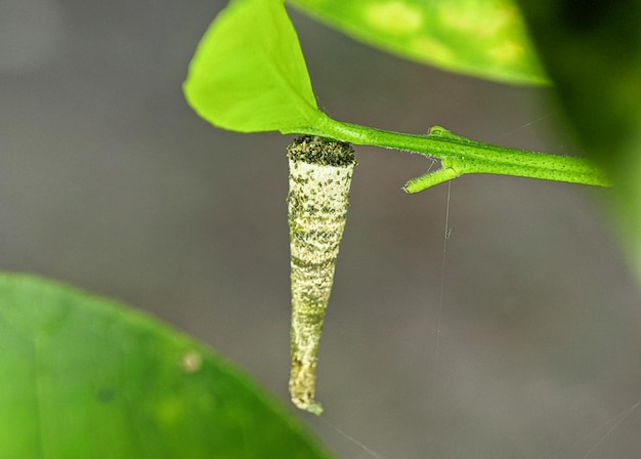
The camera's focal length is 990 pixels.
direct distance the bagworm moth larva case @ (314, 249)–the green plant stem @ (463, 157) (millimeters) = 17
the green plant stem aperture needed (millimeters) = 2
object length the bagworm moth larva case (millimeters) = 17
distance from camera to the bagworm moth larva case (millimeters) = 63
